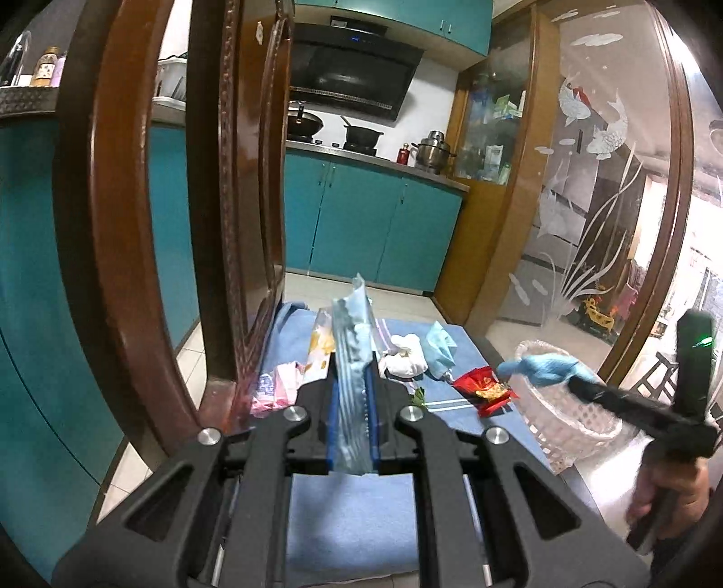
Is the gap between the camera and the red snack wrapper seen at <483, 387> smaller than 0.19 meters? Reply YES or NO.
NO

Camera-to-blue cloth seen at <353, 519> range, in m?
0.19 meters, roughly.

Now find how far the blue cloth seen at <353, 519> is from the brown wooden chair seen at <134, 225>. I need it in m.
About 0.28 meters, straight-line.

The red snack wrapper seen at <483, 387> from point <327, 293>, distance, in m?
About 1.25 meters, straight-line.

